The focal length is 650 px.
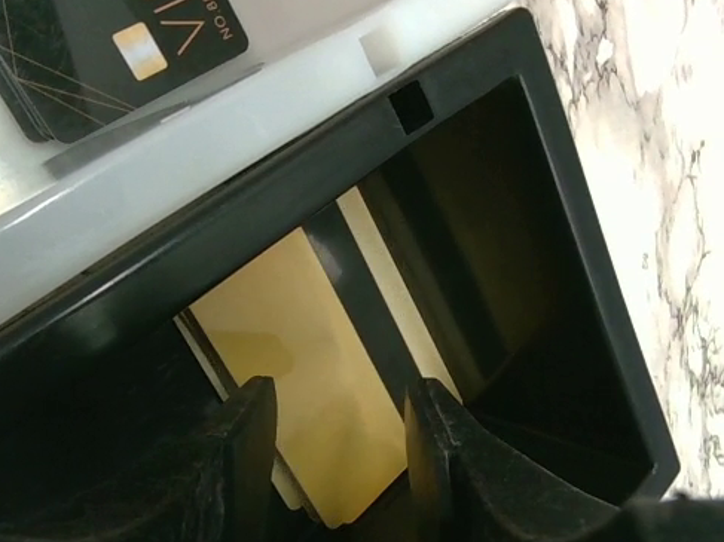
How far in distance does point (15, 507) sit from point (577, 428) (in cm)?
13.7

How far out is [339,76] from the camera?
0.10 m

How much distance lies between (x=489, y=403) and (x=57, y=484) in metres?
0.12

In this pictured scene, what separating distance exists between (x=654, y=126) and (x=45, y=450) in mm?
262

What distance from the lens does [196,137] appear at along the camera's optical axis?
0.09 metres

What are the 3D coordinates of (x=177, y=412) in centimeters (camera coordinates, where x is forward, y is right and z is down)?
(16.1, -4.6, 3.6)

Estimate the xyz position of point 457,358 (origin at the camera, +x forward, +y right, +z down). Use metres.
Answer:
(0.193, 0.029, 0.026)

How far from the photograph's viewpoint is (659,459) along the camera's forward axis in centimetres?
15.2

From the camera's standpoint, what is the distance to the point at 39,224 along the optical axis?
0.07 m

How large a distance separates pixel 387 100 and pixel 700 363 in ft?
0.92

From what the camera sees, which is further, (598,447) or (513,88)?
(598,447)

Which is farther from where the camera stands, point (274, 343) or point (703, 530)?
point (274, 343)

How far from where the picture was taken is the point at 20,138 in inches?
5.56

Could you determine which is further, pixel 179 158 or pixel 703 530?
pixel 179 158

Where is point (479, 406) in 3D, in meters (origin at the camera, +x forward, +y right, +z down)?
(0.198, 0.037, 0.042)

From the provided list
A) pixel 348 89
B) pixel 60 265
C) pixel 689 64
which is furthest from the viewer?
pixel 689 64

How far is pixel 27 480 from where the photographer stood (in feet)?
0.47

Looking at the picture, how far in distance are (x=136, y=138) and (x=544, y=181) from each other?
0.08 m

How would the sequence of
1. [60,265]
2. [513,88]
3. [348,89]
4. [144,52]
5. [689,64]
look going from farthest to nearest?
[689,64]
[144,52]
[513,88]
[348,89]
[60,265]

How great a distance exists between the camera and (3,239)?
0.07 m

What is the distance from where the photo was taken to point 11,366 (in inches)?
2.88

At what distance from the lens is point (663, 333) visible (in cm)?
29.3

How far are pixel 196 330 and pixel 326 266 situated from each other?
0.124 ft
